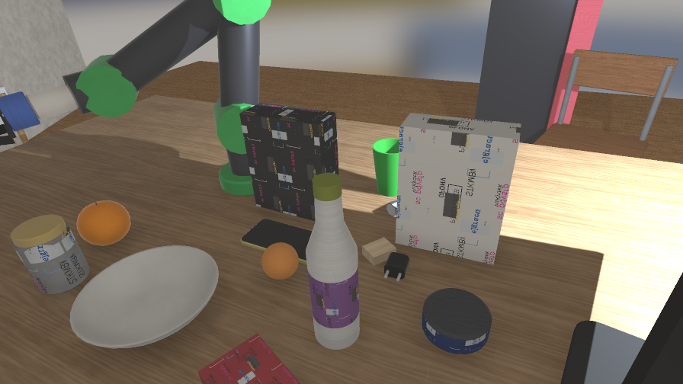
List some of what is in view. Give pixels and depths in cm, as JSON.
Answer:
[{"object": "box", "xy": [454, 184], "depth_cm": 57.5}, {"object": "block", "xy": [378, 251], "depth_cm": 63.1}, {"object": "bowl", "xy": [144, 297], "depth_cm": 58.3}, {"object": "jar", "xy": [50, 254], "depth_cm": 56.6}]

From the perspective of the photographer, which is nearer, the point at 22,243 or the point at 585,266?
the point at 22,243

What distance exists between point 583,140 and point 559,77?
486 mm

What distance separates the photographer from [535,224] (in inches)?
27.72

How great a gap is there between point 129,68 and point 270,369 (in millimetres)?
610

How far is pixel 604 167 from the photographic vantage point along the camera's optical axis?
2.866 ft

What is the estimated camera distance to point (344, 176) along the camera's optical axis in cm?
88.7

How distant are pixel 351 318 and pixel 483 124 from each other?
12.74 inches

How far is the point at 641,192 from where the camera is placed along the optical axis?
0.780 m

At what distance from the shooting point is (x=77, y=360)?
1.639 feet

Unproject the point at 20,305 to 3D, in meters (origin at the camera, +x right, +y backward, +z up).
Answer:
(-0.481, -0.586, -0.169)

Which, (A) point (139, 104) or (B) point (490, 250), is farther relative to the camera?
(A) point (139, 104)

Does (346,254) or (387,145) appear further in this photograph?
(387,145)

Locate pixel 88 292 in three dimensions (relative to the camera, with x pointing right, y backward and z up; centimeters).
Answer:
(-35.7, -55.4, -14.2)

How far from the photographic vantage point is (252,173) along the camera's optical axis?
2.468 ft

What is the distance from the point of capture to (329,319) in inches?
18.46

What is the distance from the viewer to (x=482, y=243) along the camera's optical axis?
606mm

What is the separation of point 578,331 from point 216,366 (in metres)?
0.447
